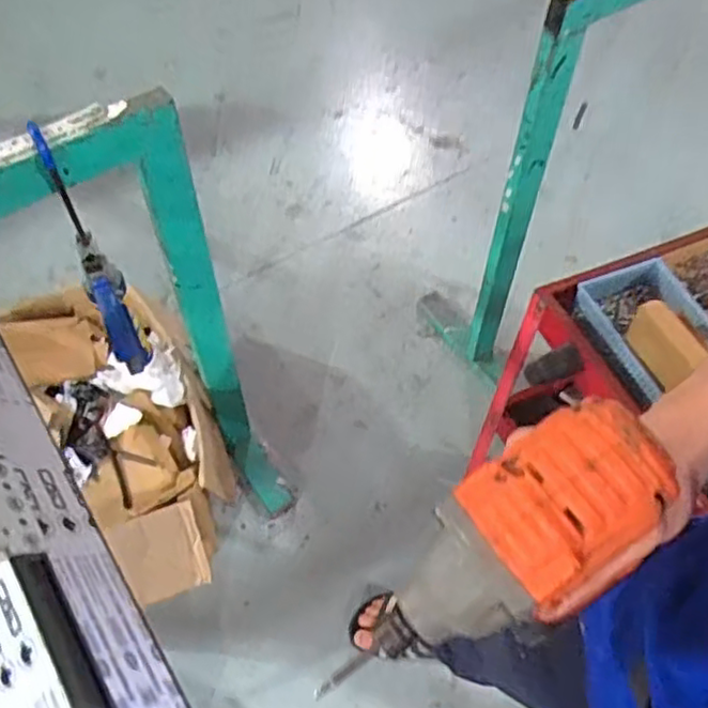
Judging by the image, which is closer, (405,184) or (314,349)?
(314,349)

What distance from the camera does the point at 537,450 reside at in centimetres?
30.1

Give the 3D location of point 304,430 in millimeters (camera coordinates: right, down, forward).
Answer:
(-108, 166, 1559)

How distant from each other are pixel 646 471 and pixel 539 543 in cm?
5.1

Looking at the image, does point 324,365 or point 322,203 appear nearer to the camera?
point 324,365

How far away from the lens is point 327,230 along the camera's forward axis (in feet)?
6.464

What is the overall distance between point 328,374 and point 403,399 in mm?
180

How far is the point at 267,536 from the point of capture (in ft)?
4.631

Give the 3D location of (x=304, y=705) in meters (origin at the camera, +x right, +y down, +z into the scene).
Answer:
(-0.086, 0.609, 1.247)

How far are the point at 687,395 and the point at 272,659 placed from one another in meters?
1.086

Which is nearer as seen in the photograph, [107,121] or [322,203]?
[107,121]

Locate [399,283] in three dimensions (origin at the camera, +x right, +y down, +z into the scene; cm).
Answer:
(11.6, -17.8, 182.7)

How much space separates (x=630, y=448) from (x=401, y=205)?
1812 millimetres

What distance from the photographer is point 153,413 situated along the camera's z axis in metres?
1.250

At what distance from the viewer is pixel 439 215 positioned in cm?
196.3

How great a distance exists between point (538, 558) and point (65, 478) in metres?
0.371

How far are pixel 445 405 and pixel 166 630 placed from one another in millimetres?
738

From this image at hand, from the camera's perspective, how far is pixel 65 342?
132.3 cm

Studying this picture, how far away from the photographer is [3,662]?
42.4cm

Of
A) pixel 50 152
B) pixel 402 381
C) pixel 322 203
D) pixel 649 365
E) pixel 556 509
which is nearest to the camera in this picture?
pixel 556 509

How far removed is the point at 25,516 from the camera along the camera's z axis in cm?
46.7

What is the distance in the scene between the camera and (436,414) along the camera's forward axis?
62.95 inches

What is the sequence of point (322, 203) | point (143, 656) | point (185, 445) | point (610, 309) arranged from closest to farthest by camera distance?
point (143, 656)
point (610, 309)
point (185, 445)
point (322, 203)
